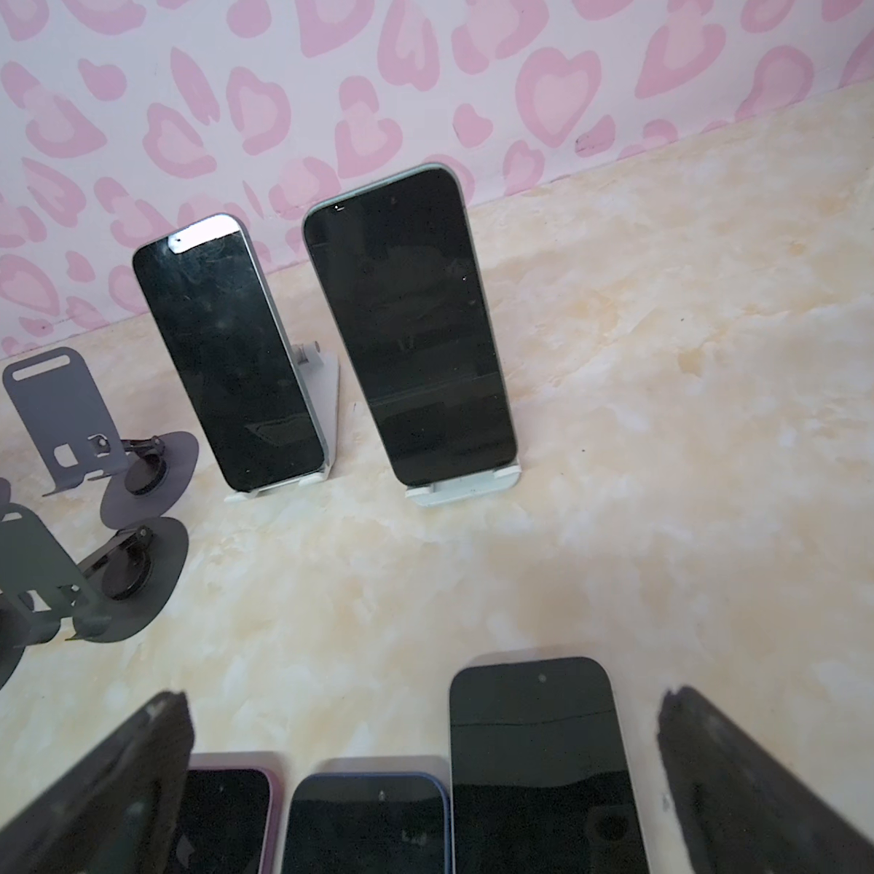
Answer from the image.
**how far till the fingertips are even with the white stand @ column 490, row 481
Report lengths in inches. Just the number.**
6.9

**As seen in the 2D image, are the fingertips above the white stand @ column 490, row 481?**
no

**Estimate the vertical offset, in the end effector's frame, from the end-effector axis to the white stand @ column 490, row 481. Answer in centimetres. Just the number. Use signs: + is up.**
-5.5

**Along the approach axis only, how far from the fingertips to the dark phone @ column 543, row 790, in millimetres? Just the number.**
51

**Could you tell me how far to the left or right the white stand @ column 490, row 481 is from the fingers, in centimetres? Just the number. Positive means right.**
3.8

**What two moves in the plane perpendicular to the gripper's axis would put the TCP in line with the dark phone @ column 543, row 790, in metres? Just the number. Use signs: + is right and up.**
0.047, -0.111

